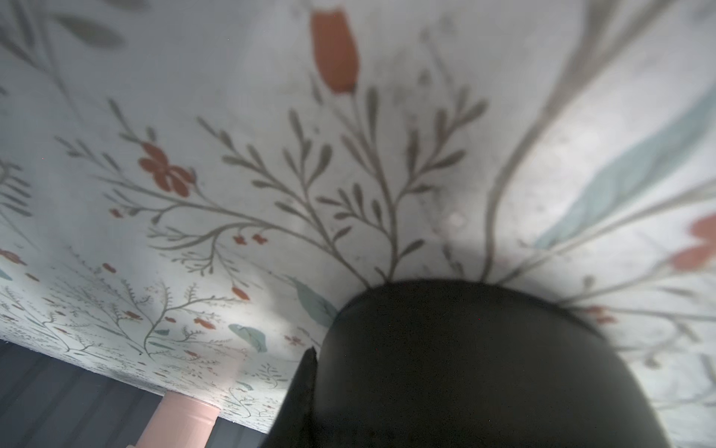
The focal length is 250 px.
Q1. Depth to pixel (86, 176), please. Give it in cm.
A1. Around 6.6cm.

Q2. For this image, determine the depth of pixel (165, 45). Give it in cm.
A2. Around 3.9cm.

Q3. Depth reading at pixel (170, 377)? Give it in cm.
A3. Around 29.4cm.

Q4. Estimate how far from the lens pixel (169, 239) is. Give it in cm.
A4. Around 7.9cm.

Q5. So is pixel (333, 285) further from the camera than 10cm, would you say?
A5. No.

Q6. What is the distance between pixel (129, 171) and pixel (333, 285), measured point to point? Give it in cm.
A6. Around 5.9cm.

